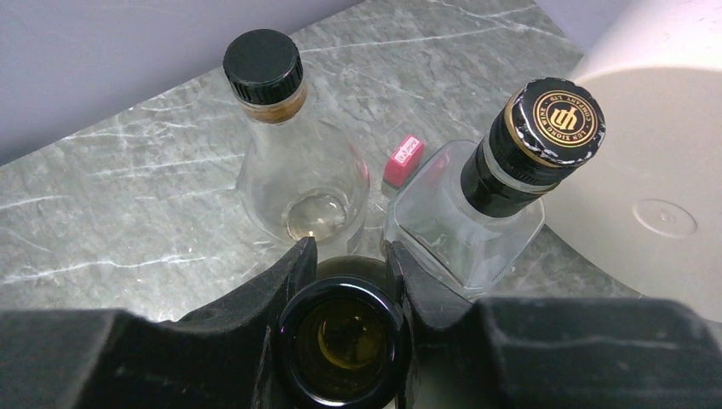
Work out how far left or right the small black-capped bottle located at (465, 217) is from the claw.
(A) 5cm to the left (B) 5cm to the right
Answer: B
